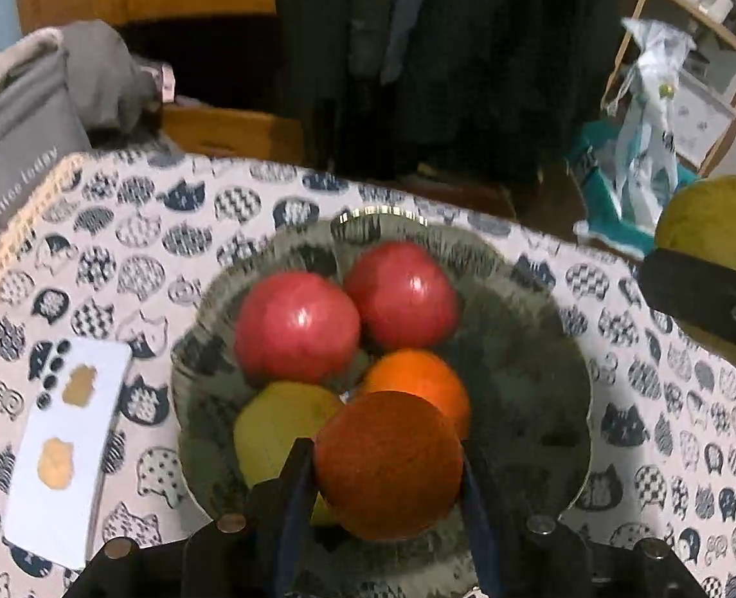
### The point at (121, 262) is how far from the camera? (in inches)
11 inches

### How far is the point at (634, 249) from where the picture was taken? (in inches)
17 inches

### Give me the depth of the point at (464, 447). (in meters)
0.10 meters

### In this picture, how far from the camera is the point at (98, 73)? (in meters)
0.44 meters

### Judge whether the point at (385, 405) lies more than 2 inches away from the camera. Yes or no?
Yes

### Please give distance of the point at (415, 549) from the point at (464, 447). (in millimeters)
140 millimeters

